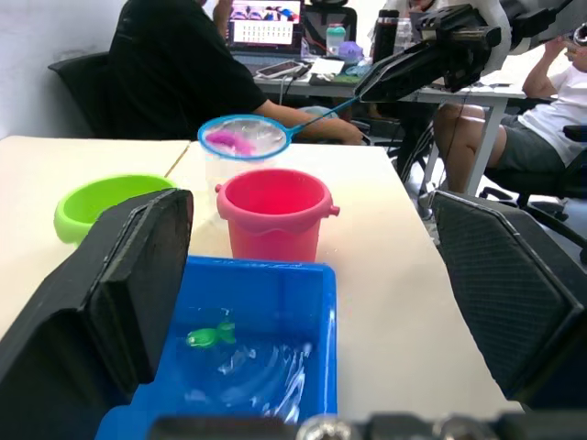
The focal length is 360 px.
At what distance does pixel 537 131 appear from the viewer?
1.26 m

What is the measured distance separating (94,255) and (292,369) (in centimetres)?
23.9

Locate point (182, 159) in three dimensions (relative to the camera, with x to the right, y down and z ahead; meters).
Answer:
(-0.203, -0.109, 0.680)

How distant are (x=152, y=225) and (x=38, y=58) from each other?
1.07 metres

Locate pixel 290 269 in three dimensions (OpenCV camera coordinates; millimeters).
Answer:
(0, 40, 269)

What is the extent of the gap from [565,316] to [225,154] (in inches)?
14.85

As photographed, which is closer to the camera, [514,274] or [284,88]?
[514,274]

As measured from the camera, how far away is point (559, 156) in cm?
121.8

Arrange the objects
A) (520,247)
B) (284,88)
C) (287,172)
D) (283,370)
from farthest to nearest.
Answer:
(284,88)
(287,172)
(283,370)
(520,247)

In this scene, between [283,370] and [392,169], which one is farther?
[392,169]

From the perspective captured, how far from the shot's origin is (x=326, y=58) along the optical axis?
56.32 inches

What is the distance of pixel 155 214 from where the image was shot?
0.07 metres

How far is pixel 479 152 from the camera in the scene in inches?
48.40

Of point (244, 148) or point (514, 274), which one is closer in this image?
point (514, 274)

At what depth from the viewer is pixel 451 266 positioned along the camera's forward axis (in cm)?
8.9

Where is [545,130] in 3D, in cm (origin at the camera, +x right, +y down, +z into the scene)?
(90.1, -30.3, 124.1)

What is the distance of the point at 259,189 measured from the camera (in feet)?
1.32

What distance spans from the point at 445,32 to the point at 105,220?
1.051 feet

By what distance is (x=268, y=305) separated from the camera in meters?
0.29

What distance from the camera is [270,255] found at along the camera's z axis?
334mm

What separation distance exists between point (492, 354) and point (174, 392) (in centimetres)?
24.4

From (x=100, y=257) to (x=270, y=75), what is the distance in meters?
1.25

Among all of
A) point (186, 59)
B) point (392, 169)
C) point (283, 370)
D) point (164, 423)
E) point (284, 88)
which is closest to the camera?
point (164, 423)
